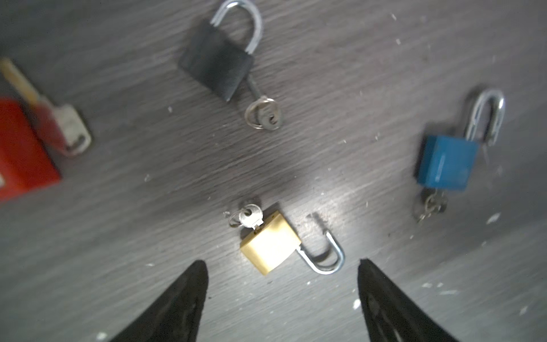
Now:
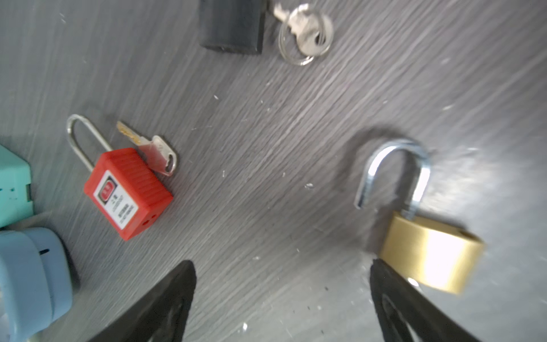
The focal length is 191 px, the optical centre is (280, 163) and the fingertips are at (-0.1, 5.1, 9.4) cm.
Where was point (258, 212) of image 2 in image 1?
[171, 222]
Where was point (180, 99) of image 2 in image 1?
[126, 88]
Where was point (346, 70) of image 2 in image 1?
[281, 147]
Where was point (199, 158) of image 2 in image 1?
[123, 152]
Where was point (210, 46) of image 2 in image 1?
[184, 67]
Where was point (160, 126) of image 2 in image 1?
[81, 100]
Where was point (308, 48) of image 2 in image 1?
[264, 122]
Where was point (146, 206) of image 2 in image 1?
[18, 184]
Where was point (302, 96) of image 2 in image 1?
[247, 148]
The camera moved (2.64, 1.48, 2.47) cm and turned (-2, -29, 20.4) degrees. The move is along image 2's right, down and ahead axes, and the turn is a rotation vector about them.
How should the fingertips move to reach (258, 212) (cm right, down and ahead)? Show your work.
Match in image 1: (171, 222)
Lens distortion: small
Without the rotation = (171, 222) rotated by (2, 29, -20.4) degrees = (298, 223)
Disparity in x = 298 - 258 = 40 px
Pixels from centre = 298 - 280 = 18 px
Depth = (focal length * move right - pixels from centre * move ahead) / disparity = (191 * 2.64 - 18 * 2.47) / 40 = (504.24 - 44.46) / 40 = 459.78 / 40 = 11.5 cm
Right of the camera ~ -1.3 cm
Down from the camera ~ 2.7 cm
From the fingertips = (right, down, depth) - fingertips = (-1.3, 2.7, 11.5) - (-0.1, 5.1, 9.4) = (-1.2, -2.4, 2.1) cm
Between the fingers? no
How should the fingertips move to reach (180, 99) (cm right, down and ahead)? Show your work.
Match in image 1: (126, 88)
Lens distortion: small
Without the rotation = (126, 88) rotated by (2, 29, -20.4) degrees = (232, 129)
Disparity in x = 232 - 180 = 52 px
Pixels from centre = 232 - 280 = -48 px
Depth = (focal length * move right - pixels from centre * move ahead) / disparity = (191 * 2.64 - (-48) * 2.47) / 52 = (504.24 - (-118.56)) / 52 = 622.8 / 52 = 12.0 cm
Right of the camera ~ -6.3 cm
Down from the camera ~ -3.8 cm
From the fingertips = (right, down, depth) - fingertips = (-6.3, -3.8, 12.0) - (-0.1, 5.1, 9.4) = (-6.2, -8.9, 2.6) cm
Between the fingers? no
